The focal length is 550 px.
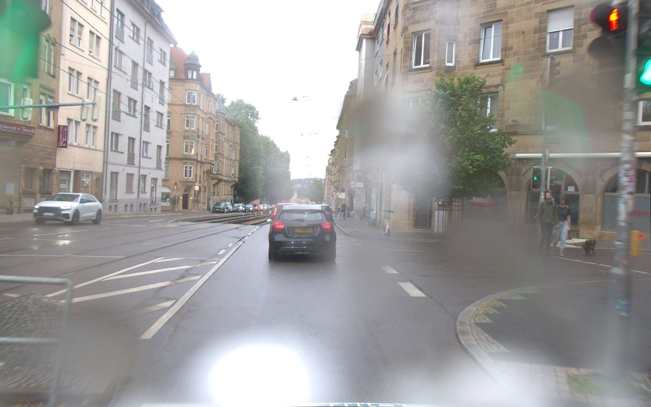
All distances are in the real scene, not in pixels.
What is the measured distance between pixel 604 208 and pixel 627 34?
72.2 ft

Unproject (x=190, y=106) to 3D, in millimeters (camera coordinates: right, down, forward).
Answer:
(-20449, -12998, 79772)

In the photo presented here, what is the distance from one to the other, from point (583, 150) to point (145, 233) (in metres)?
19.5

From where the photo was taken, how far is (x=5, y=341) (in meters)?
3.90

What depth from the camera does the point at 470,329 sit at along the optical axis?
6.35 m

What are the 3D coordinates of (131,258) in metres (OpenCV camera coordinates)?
(-5.05, 1.40, 13.83)

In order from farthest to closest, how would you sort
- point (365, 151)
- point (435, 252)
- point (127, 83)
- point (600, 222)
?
point (127, 83)
point (365, 151)
point (600, 222)
point (435, 252)

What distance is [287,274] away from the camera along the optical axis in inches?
442

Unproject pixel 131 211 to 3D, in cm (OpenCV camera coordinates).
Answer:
(-1971, 103, 5410)

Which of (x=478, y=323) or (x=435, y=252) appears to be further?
(x=435, y=252)

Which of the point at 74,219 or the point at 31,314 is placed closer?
the point at 31,314

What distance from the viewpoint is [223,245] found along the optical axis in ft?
61.6

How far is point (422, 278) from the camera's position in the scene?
10758 millimetres

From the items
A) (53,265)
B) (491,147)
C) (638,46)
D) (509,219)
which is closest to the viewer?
(638,46)

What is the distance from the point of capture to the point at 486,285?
9721 millimetres

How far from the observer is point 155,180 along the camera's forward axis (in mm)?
62934

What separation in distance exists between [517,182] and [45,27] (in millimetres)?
25229

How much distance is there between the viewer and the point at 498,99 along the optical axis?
28.3 metres

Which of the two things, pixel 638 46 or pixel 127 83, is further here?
pixel 127 83

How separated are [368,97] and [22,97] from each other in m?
26.9

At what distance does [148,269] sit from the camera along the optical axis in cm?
1176

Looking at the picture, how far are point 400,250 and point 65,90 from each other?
32.1 metres

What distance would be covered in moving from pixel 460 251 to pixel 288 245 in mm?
6325
